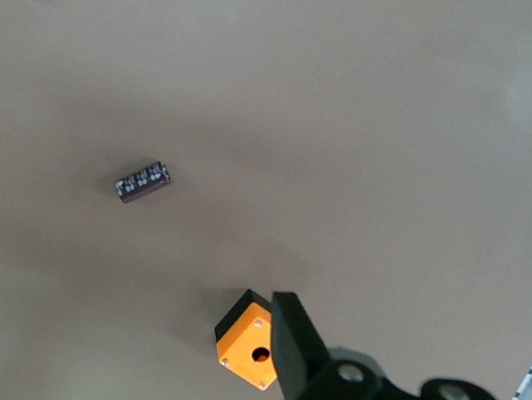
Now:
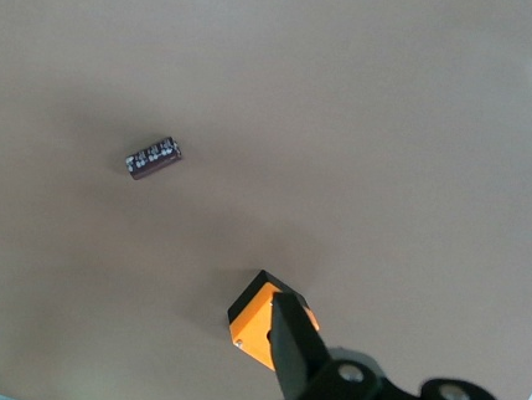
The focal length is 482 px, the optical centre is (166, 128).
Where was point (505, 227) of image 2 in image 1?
[483, 249]
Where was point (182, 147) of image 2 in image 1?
[171, 171]
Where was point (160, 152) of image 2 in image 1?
[149, 176]
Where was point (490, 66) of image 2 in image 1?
[470, 94]
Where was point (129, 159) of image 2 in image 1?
[119, 183]
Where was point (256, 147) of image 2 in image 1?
[242, 171]
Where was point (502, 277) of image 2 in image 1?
[480, 296]
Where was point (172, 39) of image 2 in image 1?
[162, 66]
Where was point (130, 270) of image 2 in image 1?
[120, 289]
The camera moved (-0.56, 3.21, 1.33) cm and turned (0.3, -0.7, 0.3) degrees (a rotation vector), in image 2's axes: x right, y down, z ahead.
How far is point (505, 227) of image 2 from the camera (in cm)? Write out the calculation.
Match in image 1: (483, 249)
Lens distortion: small
Without the rotation = (483, 249) rotated by (-0.3, 0.7, -0.3) degrees = (493, 251)
Parallax in y = 251 − 227 = 24 px
Pixels from centre = 251 − 128 = 123 px
Depth = (focal length × move down − pixels from centre × move ahead) / parallax = (482 × 3.21 − 123 × 1.33) / 24 = (1547.22 − 163.59) / 24 = 1383.63 / 24 = 57.7 cm
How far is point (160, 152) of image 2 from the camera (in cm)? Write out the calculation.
Match in image 1: (149, 176)
Lens distortion: small
Without the rotation = (149, 176) rotated by (-0.3, 0.7, -0.3) degrees = (155, 179)
Parallax in y = 179 − 152 = 27 px
Pixels from centre = 179 − 128 = 51 px
Depth = (focal length × move down − pixels from centre × move ahead) / parallax = (482 × 3.21 − 51 × 1.33) / 27 = (1547.22 − 67.83) / 27 = 1479.39 / 27 = 54.8 cm
